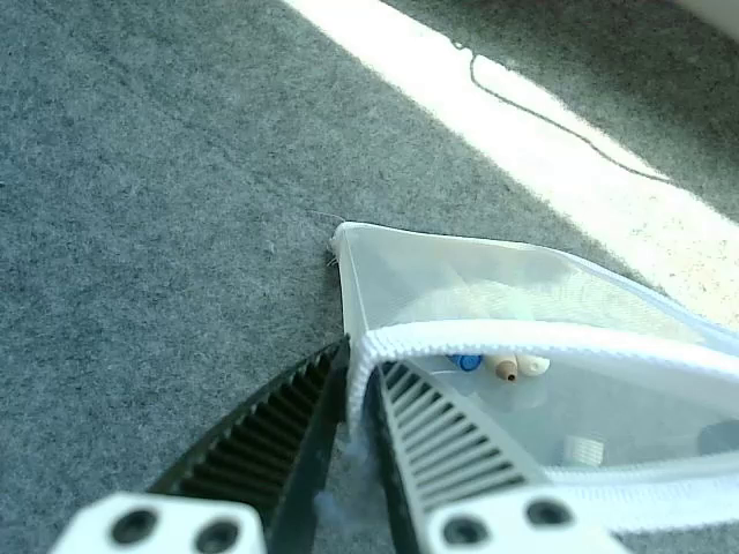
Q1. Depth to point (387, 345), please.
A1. Around 4.6 in

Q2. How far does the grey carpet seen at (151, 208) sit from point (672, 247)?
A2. Around 12.6 in

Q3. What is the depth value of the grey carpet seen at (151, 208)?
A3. Around 12.1 in

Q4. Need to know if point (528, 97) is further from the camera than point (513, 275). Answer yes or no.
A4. Yes

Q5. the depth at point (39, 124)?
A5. Around 12.5 in

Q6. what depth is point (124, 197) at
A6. Around 12.2 in

